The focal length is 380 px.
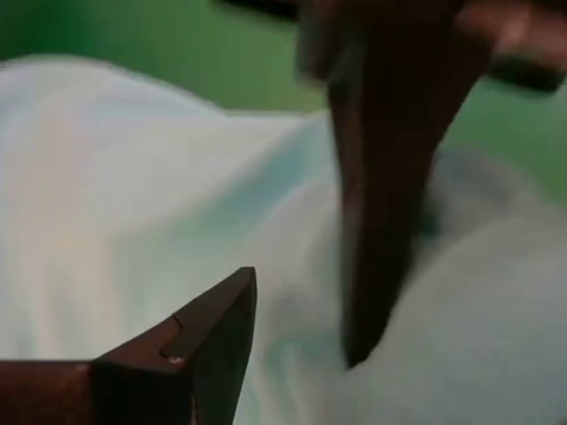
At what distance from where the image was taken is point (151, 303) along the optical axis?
0.745 feet

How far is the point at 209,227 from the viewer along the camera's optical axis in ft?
0.79

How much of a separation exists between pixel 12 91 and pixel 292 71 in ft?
0.68

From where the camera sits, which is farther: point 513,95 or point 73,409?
point 513,95

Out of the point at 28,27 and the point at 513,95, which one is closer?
the point at 513,95

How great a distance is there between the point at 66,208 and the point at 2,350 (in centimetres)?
9.2

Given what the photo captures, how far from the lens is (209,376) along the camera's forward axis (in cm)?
6.5

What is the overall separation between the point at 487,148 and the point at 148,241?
22.4 centimetres

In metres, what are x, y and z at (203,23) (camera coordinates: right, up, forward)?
(-0.063, 0.149, 0.301)

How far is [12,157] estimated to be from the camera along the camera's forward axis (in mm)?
264

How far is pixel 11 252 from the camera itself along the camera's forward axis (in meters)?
0.24

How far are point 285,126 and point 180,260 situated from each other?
4.36 inches

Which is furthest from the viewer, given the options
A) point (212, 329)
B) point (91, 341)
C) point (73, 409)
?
point (91, 341)

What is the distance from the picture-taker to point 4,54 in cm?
30.8

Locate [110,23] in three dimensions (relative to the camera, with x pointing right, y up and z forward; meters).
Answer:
(-0.141, 0.154, 0.311)

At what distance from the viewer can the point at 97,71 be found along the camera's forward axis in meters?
0.29

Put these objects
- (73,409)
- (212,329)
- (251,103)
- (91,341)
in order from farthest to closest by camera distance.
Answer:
(251,103) > (91,341) > (212,329) > (73,409)

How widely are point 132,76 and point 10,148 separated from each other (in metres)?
0.10

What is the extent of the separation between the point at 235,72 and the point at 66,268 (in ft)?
0.58

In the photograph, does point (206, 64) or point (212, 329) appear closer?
point (212, 329)

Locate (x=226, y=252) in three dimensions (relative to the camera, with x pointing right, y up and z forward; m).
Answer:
(-0.035, -0.024, 0.233)

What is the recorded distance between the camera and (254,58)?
28.4cm

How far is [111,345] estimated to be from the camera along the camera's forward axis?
0.22 meters
